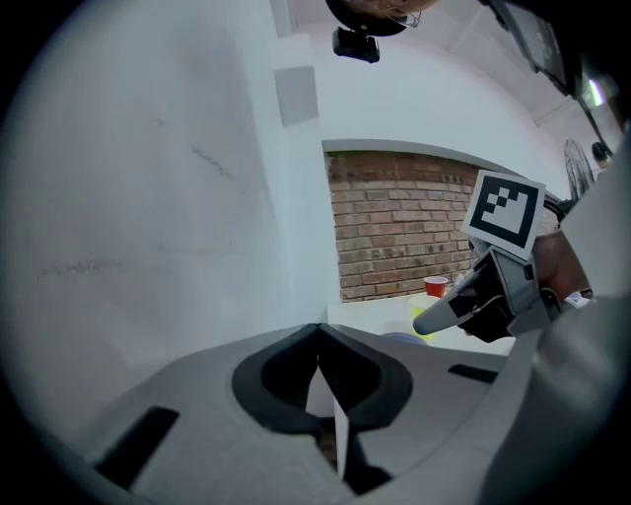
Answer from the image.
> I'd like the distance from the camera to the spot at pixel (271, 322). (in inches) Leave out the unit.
9.8
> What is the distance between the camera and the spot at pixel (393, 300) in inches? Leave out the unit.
18.4
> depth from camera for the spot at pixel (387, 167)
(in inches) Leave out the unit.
26.7
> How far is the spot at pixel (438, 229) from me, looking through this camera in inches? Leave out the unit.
26.6
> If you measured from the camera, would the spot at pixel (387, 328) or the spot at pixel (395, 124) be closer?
spot at pixel (387, 328)
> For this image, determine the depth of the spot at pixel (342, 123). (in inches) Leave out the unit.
20.9
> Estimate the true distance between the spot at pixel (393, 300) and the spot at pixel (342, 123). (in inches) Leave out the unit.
29.5
